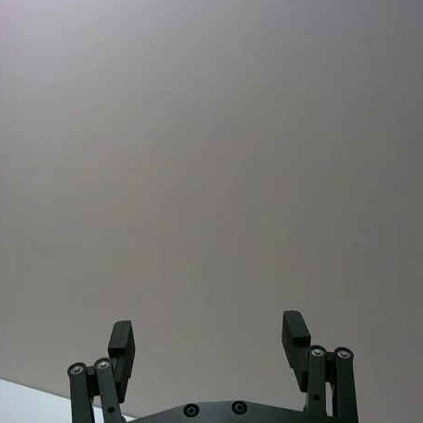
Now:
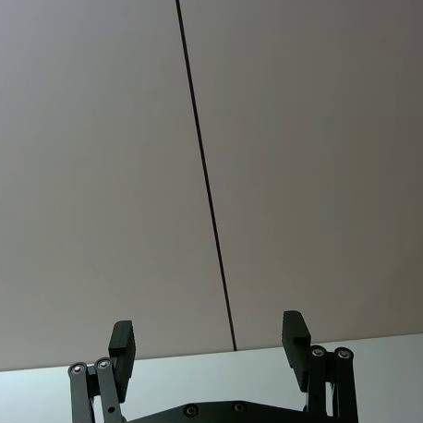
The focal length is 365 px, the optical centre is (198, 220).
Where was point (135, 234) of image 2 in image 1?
[331, 301]
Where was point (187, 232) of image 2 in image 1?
[407, 314]
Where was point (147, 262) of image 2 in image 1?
[340, 341]
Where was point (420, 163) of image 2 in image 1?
out of view
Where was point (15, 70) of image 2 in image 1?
[228, 101]
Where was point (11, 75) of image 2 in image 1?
[223, 106]
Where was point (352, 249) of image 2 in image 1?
out of view
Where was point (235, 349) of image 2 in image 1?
out of view
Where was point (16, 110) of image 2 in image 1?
[220, 142]
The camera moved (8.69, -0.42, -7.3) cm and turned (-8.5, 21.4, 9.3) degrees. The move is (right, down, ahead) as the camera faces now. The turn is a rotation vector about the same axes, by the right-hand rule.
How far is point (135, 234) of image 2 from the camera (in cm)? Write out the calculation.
Match in image 1: (331, 301)
Lens distortion: small
Without the rotation = (331, 301) rotated by (8.5, -21.4, -9.3) degrees = (195, 232)
Parallax in x = 195 - 135 = 60 px
Pixels from centre = 195 - 198 = -3 px
Depth = (focal length * move right - pixels from centre * move ahead) / parallax = (365 * 8.69 - (-3) * (-7.3)) / 60 = (3171.85 - 21.9) / 60 = 3149.95 / 60 = 52.5 cm
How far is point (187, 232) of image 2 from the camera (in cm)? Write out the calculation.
Match in image 1: (407, 314)
Lens distortion: small
Without the rotation = (407, 314) rotated by (8.5, -21.4, -9.3) degrees = (256, 230)
Parallax in x = 256 - 187 = 69 px
Pixels from centre = 256 - 198 = 58 px
Depth = (focal length * move right - pixels from centre * move ahead) / parallax = (365 * 8.69 - 58 * (-7.3)) / 69 = (3171.85 - (-423.4)) / 69 = 3595.25 / 69 = 52.1 cm
